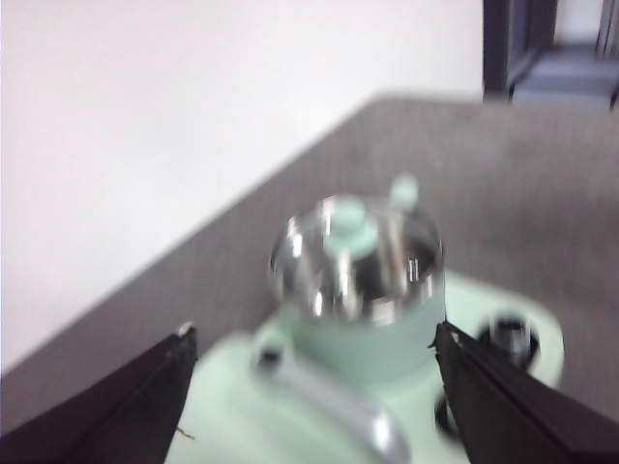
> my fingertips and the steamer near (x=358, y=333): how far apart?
23.3 cm
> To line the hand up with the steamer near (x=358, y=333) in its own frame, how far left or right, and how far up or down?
3.2 cm to the right, then 12.7 cm down
